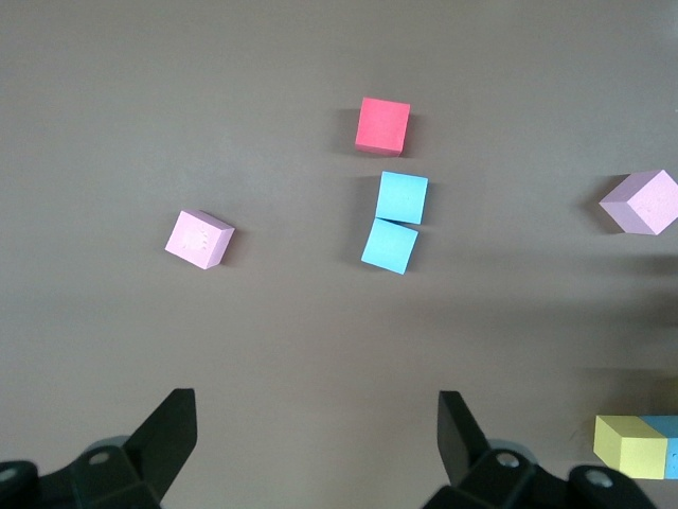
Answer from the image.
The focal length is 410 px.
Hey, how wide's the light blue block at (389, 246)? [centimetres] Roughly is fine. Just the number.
6
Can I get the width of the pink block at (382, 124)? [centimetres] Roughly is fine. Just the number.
6
